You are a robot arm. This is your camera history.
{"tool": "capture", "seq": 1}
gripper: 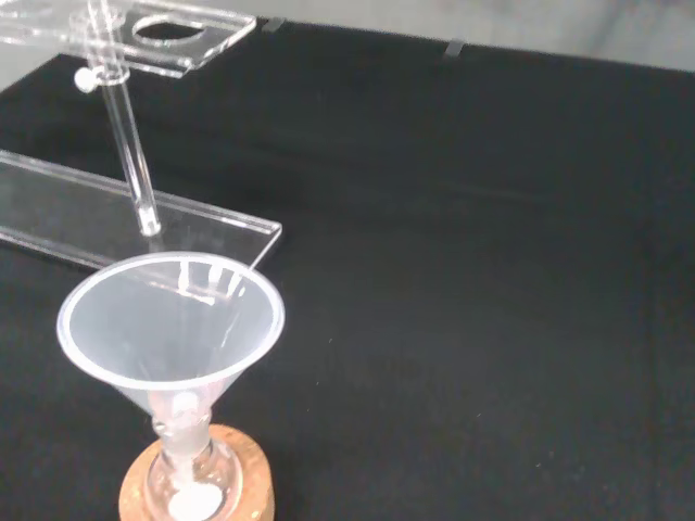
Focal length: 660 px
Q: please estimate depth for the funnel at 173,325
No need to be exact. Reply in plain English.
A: Depth: 31 centimetres.
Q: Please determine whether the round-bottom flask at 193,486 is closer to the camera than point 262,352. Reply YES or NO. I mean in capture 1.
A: NO.
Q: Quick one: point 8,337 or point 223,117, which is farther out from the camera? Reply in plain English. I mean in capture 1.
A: I'd go with point 223,117.
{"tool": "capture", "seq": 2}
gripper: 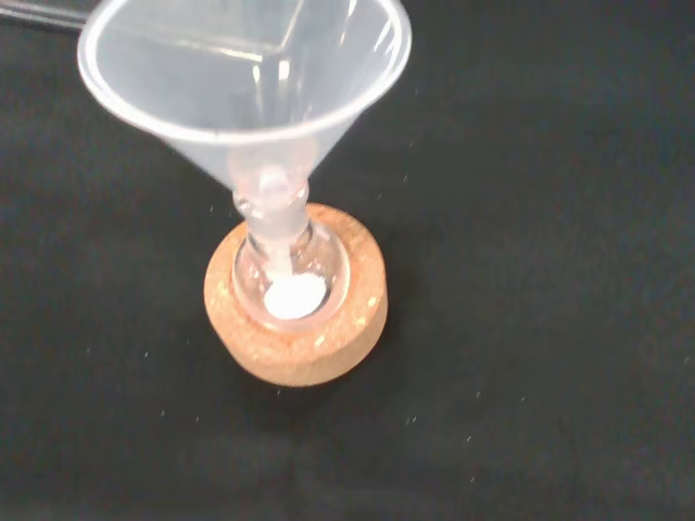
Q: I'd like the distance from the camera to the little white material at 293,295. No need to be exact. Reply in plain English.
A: About 27 centimetres from the camera.
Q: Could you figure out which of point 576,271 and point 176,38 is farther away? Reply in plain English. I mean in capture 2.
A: Point 576,271 is deeper.
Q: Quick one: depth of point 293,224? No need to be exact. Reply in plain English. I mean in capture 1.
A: Roughly 57 centimetres from the viewpoint.
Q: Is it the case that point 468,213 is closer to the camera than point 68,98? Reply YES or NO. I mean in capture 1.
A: YES.
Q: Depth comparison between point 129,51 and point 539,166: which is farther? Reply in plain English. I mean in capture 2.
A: Point 539,166, I'd say.
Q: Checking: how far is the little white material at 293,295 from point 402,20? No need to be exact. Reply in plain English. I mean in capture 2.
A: The distance is about 12 centimetres.
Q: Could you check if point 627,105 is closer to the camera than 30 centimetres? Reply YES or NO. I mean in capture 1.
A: NO.
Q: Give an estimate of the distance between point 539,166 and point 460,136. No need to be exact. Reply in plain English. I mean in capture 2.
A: 4 centimetres
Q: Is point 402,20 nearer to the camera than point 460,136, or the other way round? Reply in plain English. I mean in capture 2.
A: Point 402,20 is the nearer one.
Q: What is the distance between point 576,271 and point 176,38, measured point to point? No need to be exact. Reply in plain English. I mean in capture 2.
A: ~20 centimetres
